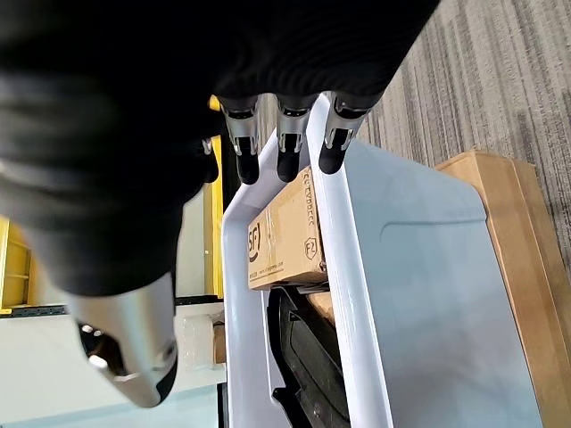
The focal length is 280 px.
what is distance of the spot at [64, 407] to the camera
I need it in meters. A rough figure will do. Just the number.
1.32
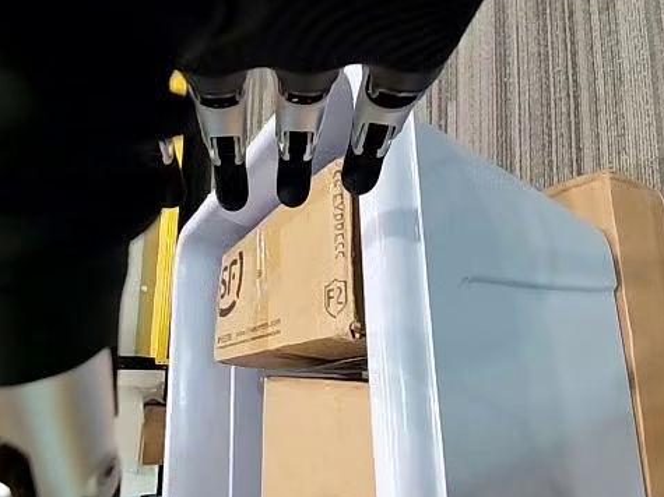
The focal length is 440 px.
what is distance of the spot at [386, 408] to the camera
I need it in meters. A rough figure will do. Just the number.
0.19
